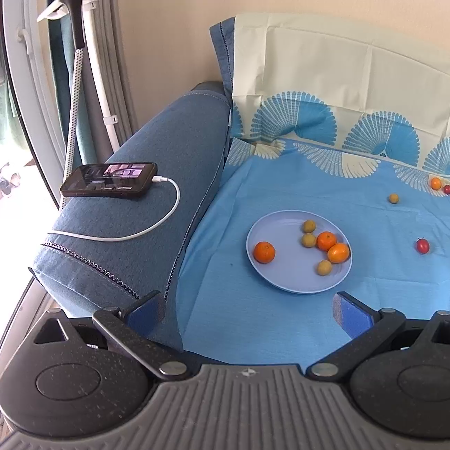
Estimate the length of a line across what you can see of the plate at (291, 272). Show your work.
Actual span ~ 19.5 cm
Opposite edges: (246, 239), (351, 264)
Apparent span = sqrt((351 - 246)**2 + (264 - 239)**2) = 108 px
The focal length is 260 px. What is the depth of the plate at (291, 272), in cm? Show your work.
Depth = focal length * actual span / apparent span = 260 * 19.5 / 108 = 46.9 cm
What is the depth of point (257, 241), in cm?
47.3
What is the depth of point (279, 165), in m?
0.669
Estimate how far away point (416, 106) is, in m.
0.594
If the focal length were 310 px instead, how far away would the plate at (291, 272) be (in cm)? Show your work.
Depth = focal length * actual span / apparent span = 310 * 19.5 / 108 = 56.0 cm
